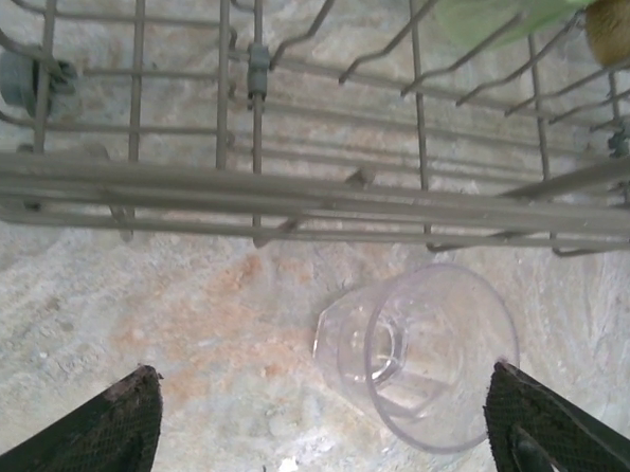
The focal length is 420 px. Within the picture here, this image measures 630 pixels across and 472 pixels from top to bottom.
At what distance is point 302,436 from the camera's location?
242 millimetres

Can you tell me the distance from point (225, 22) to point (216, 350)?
0.205 metres

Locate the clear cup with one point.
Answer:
[421, 355]

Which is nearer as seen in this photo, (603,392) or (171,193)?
(171,193)

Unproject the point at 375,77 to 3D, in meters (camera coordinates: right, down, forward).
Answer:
(0.045, -0.117, 0.307)

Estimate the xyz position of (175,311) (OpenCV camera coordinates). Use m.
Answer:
(-0.078, 0.042, 0.231)

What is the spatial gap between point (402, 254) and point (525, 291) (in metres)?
0.114

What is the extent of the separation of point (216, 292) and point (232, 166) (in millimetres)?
77

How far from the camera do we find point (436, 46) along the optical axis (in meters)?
0.335

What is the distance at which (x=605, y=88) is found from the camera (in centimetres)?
40.4

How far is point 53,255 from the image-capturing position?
0.215 meters

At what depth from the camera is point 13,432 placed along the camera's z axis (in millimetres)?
196

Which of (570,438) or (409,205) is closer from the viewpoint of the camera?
(570,438)

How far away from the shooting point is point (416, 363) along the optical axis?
0.277m

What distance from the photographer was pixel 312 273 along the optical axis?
0.263 m

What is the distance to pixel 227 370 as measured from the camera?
23.4cm

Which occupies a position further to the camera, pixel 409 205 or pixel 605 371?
pixel 605 371

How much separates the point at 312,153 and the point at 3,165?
0.692 ft
